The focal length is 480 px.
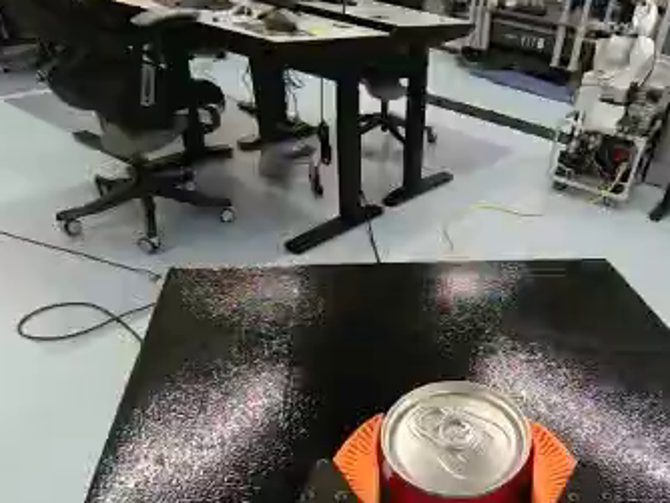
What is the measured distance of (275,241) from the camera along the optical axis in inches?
88.11

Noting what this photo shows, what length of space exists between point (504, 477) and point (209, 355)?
30.1 cm

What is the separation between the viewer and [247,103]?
3.913 meters

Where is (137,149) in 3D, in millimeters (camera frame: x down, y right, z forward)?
(-364, -733, 2231)

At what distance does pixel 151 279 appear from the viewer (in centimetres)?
195.6

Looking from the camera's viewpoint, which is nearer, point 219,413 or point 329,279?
point 219,413

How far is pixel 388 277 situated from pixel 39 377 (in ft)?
4.477

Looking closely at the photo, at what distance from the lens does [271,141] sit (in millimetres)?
3372

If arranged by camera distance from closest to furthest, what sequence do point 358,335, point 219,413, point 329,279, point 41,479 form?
1. point 219,413
2. point 358,335
3. point 329,279
4. point 41,479

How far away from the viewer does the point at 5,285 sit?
192.9cm

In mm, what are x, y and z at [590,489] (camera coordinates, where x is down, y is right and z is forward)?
(71, 76, 123)

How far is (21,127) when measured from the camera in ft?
11.113

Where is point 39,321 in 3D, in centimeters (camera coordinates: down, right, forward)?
(24.1, -90.4, 174.3)

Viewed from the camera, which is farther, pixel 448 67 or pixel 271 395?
pixel 448 67

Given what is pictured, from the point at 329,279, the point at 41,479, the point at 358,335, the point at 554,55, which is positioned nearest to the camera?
the point at 358,335

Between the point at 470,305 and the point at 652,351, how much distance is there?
17.7 centimetres

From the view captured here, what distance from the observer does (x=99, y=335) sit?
1664 mm

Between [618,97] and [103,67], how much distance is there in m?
2.407

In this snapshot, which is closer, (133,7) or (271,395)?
(271,395)

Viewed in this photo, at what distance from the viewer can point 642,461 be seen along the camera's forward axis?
279 millimetres

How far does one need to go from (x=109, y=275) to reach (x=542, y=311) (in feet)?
5.984

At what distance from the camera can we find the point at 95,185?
2678 millimetres

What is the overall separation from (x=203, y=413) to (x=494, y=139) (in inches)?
146.07
